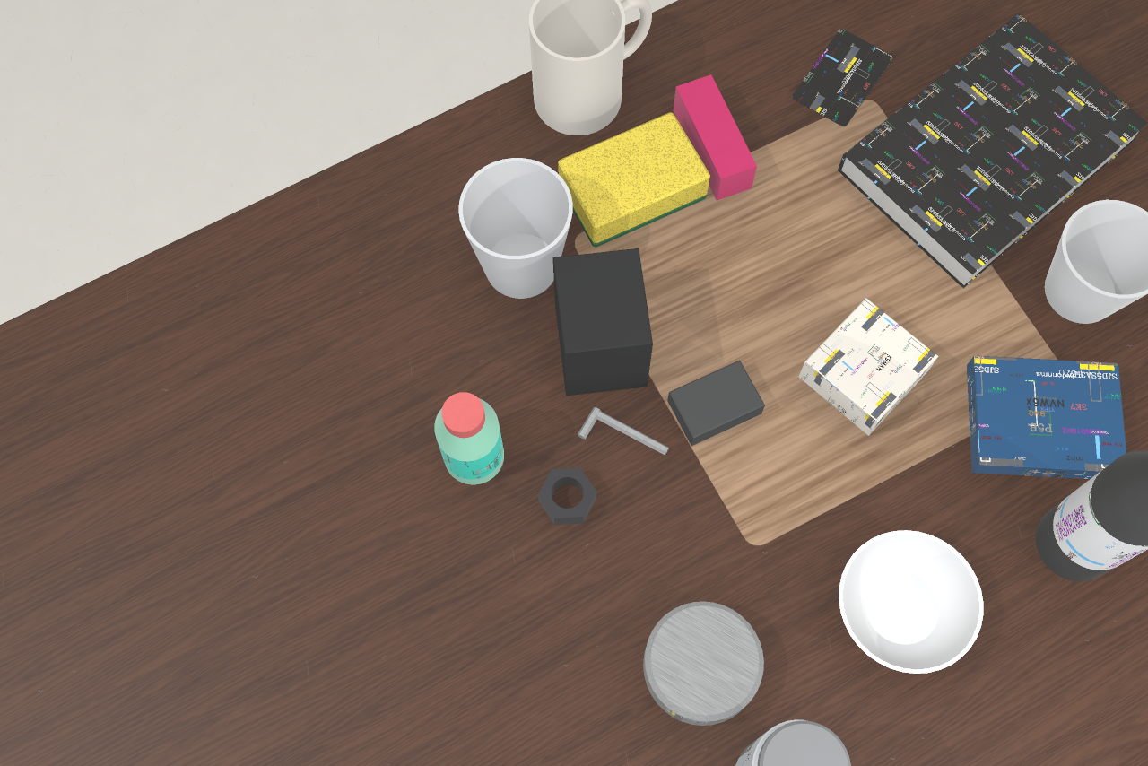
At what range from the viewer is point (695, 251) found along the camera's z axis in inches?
42.54

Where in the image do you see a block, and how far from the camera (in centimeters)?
(716, 403), 101.0 centimeters

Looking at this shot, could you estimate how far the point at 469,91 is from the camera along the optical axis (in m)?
2.151

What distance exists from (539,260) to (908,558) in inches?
14.02

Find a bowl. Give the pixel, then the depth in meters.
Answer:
[910, 602], 0.976 meters

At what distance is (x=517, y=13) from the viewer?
220.3 cm

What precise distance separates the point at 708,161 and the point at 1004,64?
0.271m

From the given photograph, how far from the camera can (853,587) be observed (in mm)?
969

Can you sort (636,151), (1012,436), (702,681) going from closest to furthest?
(702,681) → (1012,436) → (636,151)

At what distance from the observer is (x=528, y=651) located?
0.969 metres

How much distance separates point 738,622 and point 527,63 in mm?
1428

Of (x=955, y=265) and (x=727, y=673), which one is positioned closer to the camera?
(x=727, y=673)

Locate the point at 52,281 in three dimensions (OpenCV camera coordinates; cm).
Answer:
(-81.1, -15.8, 203.5)

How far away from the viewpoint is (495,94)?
113.6 cm

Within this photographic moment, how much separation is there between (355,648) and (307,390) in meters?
0.210

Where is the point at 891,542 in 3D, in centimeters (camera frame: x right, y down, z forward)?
(23.5, 11.8, 97.2)

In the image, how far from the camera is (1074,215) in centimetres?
100.5

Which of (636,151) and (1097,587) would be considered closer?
(1097,587)

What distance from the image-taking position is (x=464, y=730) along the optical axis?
949 mm
